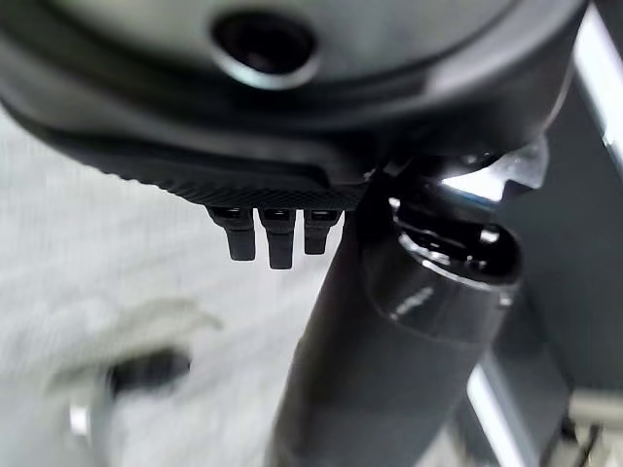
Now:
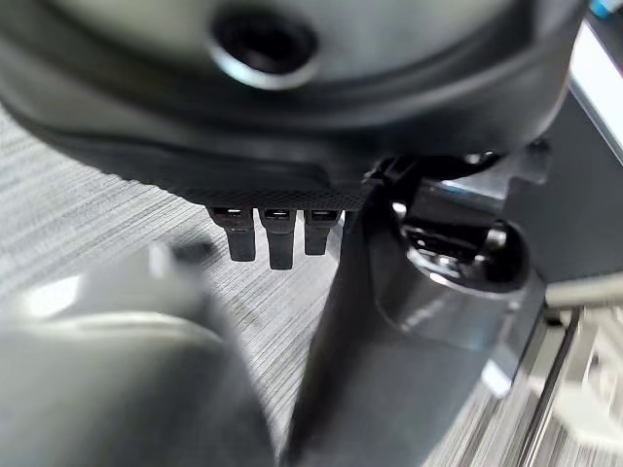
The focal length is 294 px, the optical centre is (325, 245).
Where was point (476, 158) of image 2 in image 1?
on the gripper
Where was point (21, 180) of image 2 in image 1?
hidden
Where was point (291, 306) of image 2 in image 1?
hidden
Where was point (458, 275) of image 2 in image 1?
on the gripper
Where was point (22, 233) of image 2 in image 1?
[147, 206]
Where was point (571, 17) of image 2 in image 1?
on the gripper
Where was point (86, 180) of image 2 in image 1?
hidden
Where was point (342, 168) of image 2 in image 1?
on the gripper
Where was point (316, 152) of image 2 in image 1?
on the gripper
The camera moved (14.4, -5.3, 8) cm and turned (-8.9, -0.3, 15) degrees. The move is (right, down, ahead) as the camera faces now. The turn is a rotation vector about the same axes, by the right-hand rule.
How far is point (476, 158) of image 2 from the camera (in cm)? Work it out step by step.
Same point in image 1: it moves with the camera, so can't triangulate
Depth by eye ≈ 6.3 cm
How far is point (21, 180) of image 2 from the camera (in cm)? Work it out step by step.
Same point in image 1: hidden, so can't triangulate
Depth by eye ≈ 51.0 cm
